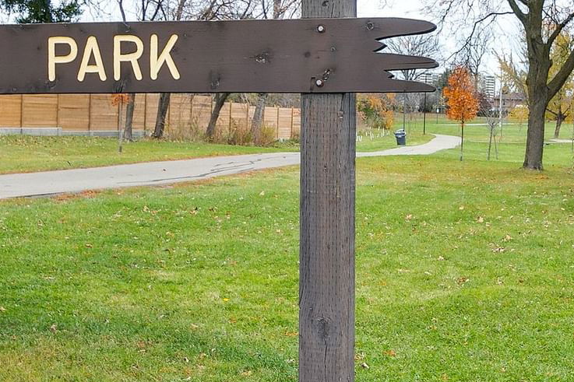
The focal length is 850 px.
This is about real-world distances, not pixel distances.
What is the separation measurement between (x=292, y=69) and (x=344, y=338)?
1.03 meters

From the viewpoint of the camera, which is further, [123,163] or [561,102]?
[561,102]

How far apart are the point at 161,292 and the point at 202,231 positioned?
339 centimetres

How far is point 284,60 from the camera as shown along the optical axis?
126 inches

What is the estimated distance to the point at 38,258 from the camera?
10.0m

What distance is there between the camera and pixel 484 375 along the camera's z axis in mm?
6070

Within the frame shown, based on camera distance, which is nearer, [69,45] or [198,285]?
[69,45]

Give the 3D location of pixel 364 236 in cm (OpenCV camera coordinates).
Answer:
(110, 64, 1205)

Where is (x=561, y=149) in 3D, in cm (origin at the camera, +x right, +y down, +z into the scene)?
(1533, -230, 4594)

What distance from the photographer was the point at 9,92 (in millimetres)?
3699

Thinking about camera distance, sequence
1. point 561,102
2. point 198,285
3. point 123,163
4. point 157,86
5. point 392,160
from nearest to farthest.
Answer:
point 157,86, point 198,285, point 123,163, point 392,160, point 561,102

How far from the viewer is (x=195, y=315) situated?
787cm

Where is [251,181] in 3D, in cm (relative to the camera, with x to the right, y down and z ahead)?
(-74, -21, 1908)

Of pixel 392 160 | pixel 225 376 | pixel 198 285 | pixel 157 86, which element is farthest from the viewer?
pixel 392 160

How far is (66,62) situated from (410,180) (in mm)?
17168

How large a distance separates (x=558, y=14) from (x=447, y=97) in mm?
11122

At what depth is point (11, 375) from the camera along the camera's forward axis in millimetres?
6231

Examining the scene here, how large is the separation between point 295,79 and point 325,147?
28 centimetres

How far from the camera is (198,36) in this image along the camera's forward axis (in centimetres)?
338

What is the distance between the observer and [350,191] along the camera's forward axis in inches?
124

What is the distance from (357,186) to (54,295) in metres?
11.4

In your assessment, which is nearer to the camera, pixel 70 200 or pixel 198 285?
pixel 198 285

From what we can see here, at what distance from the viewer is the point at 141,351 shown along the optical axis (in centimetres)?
683
